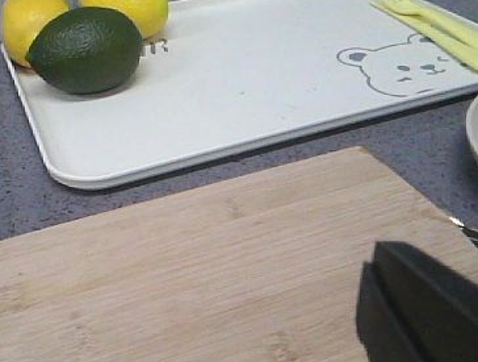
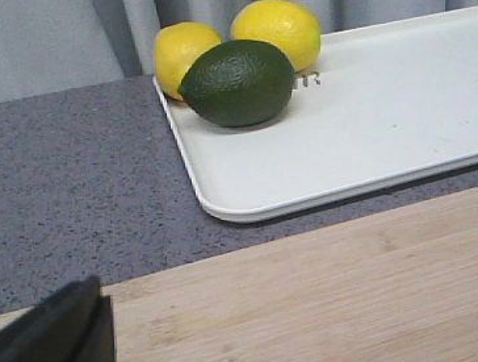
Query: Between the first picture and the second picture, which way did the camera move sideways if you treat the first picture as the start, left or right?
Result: left
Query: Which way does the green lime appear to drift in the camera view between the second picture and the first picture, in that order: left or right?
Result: left
